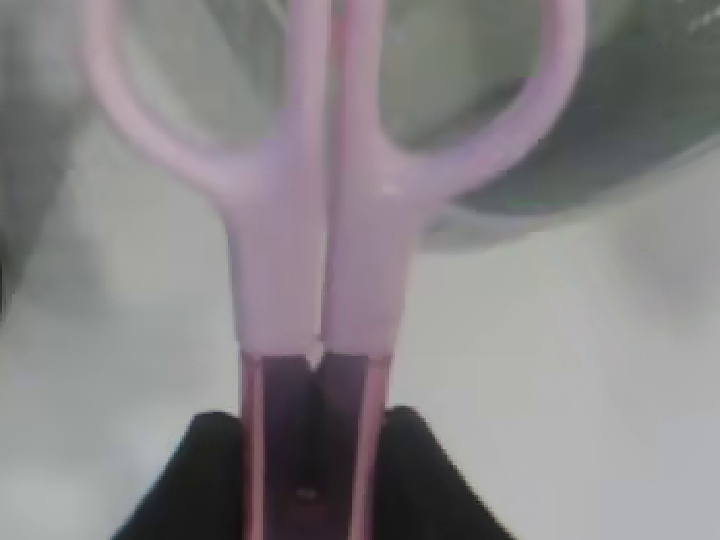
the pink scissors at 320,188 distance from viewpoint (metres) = 0.102
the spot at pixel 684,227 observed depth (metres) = 0.294
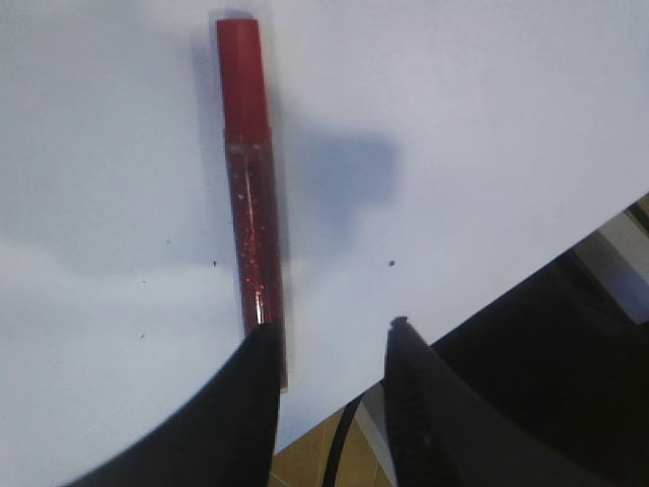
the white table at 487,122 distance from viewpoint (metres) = 0.156
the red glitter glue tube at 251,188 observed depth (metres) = 0.145
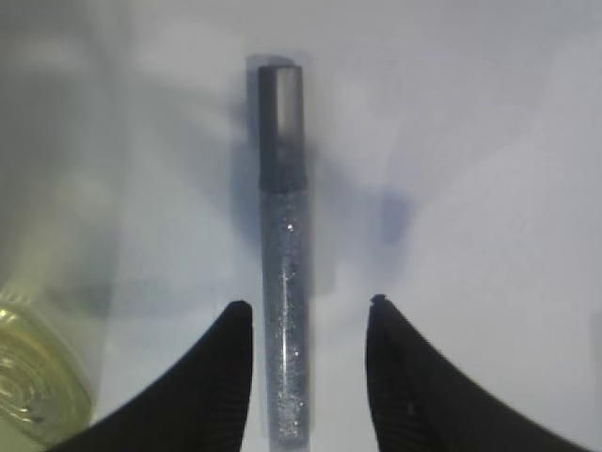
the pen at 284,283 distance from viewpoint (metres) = 0.135
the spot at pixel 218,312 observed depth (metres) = 0.149
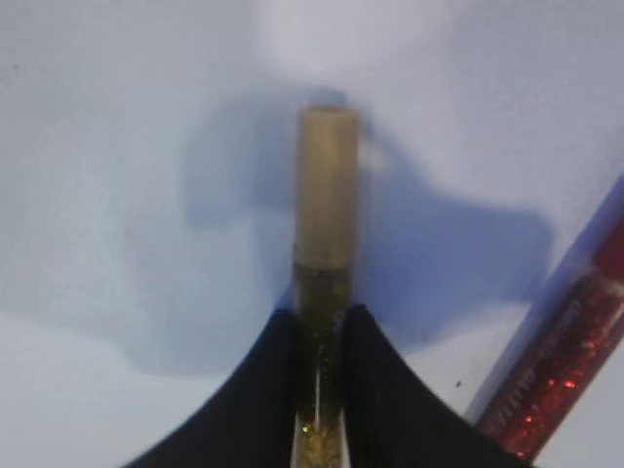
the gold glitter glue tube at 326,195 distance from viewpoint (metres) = 0.103
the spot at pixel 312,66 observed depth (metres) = 0.097
